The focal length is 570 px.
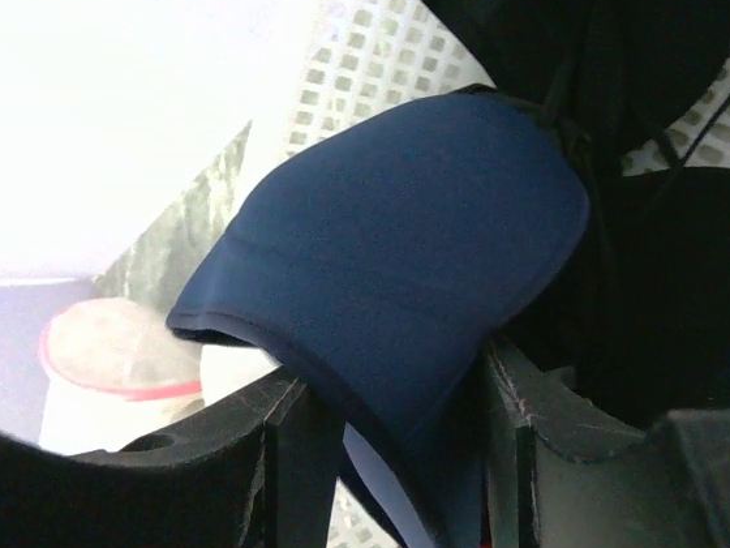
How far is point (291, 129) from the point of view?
28.1 cm

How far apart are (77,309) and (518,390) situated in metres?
0.55

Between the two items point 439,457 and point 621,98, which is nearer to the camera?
point 439,457

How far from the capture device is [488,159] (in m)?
0.15

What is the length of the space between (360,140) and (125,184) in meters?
0.49

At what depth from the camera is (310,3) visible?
251 mm

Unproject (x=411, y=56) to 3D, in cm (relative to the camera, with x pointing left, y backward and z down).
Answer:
(-2.3, -27.8, -10.8)

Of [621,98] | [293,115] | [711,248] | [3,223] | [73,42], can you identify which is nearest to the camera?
[711,248]

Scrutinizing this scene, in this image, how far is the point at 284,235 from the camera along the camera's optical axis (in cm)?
14.0

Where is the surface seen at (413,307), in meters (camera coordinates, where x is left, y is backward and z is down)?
(-0.011, -0.127, 0.007)

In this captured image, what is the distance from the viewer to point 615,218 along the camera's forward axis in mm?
205

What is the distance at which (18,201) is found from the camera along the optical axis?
580mm

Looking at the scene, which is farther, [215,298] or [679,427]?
[215,298]

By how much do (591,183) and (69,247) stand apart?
694 mm

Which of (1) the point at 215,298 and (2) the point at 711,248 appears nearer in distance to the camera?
(1) the point at 215,298

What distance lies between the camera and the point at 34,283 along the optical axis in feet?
2.81

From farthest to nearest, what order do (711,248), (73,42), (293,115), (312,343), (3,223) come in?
(3,223)
(73,42)
(293,115)
(711,248)
(312,343)

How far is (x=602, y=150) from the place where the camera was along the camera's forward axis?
21.2 cm

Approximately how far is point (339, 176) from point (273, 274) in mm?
32

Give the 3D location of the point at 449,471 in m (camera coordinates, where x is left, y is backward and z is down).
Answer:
(-0.019, -0.124, 0.044)

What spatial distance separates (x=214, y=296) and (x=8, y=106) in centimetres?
38.0

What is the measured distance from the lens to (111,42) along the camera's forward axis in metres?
0.38

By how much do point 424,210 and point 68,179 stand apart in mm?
508
